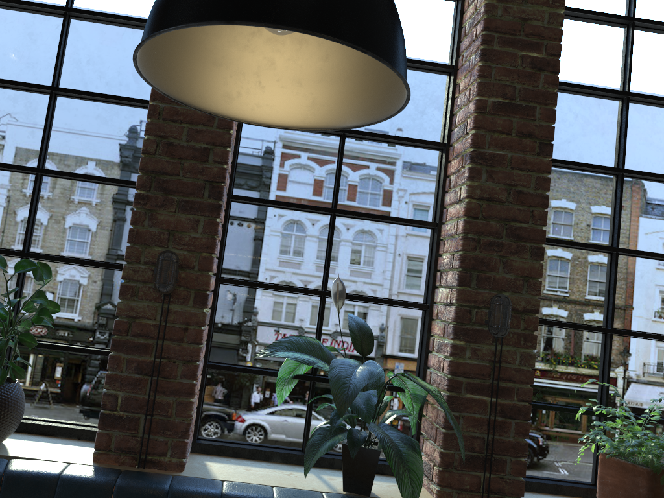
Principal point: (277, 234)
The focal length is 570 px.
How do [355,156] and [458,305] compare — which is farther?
[355,156]

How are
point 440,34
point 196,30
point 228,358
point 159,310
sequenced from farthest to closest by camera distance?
point 440,34 > point 228,358 > point 159,310 > point 196,30

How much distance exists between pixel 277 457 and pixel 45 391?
3.11ft

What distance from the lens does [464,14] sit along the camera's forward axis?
8.00 ft

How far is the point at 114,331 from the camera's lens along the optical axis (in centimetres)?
201

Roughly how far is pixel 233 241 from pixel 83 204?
628 mm

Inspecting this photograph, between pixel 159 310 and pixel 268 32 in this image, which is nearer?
pixel 268 32

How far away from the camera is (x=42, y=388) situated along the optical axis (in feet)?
7.38

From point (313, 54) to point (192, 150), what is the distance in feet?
2.82

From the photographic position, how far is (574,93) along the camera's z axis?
2.50 m

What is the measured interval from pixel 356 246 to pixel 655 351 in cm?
135

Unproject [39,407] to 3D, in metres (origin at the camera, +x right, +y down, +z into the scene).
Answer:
(-0.93, 0.68, 2.24)

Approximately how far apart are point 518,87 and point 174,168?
1340 millimetres

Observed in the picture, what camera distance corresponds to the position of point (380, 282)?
2373 millimetres

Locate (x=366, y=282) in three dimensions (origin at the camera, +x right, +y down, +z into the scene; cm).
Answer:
(37, 20, 237)

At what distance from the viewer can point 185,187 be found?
81.4 inches

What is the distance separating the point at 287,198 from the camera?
238 cm

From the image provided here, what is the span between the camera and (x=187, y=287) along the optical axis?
6.67 feet

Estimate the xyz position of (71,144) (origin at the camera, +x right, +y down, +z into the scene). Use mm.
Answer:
(-851, -370, 2348)

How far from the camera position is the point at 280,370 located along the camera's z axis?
222cm

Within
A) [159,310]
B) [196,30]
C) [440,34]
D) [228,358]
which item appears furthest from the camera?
[440,34]

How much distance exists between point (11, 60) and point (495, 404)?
233 cm

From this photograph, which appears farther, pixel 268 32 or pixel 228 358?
pixel 228 358
